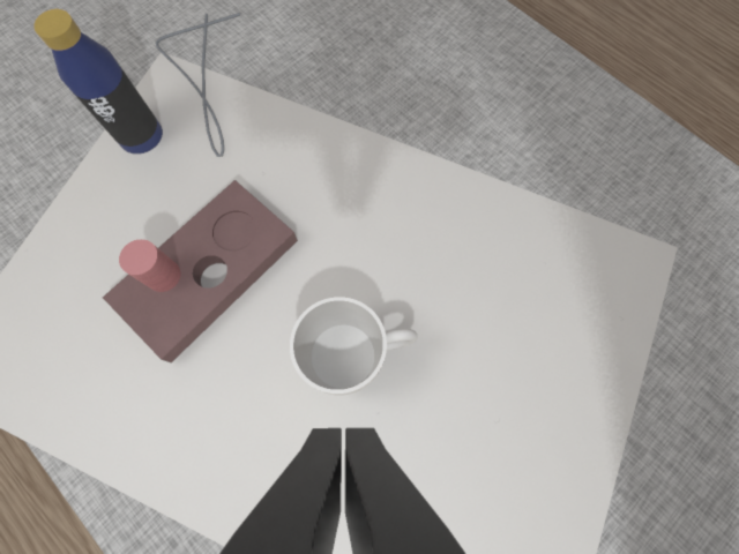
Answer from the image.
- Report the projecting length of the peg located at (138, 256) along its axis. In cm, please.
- about 5.1 centimetres
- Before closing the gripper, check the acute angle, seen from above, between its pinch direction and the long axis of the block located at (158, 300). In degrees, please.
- about 47°
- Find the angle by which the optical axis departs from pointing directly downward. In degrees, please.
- about 18°
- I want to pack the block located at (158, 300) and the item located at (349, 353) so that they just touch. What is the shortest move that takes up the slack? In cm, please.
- about 7.8 centimetres
